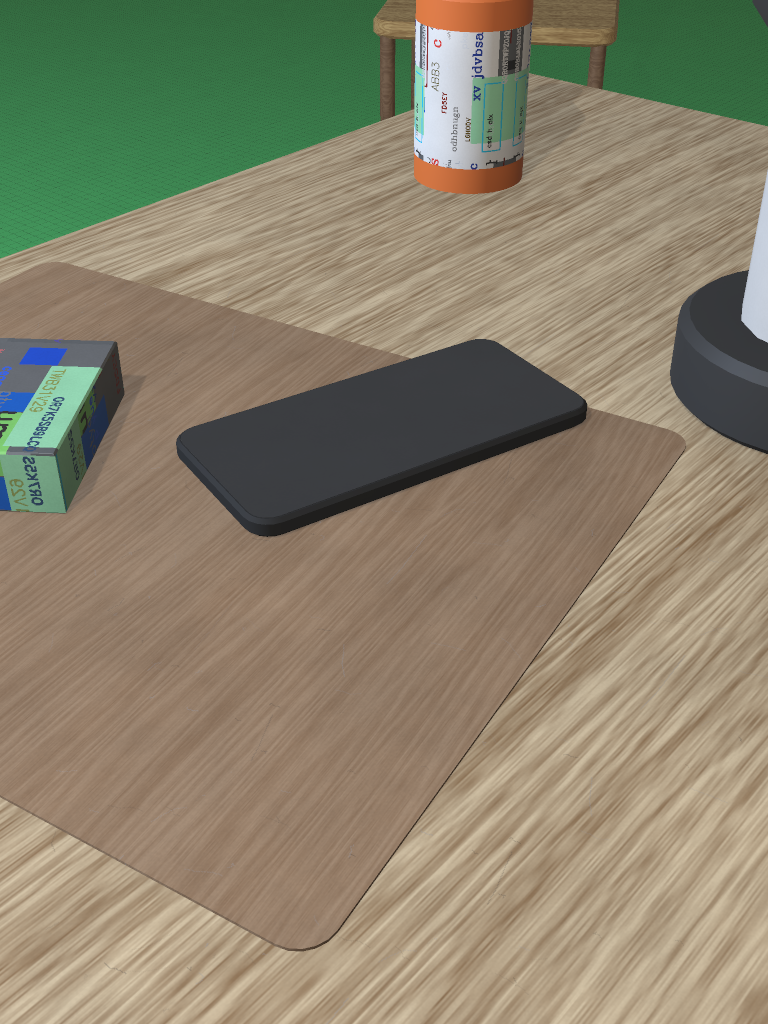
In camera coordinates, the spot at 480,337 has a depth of 564 mm.
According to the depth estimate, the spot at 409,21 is 2142 mm from the camera.
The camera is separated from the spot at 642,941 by 298 mm.
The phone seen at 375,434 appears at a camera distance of 476 mm.
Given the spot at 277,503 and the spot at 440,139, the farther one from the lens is the spot at 440,139.
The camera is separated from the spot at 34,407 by 457 mm.
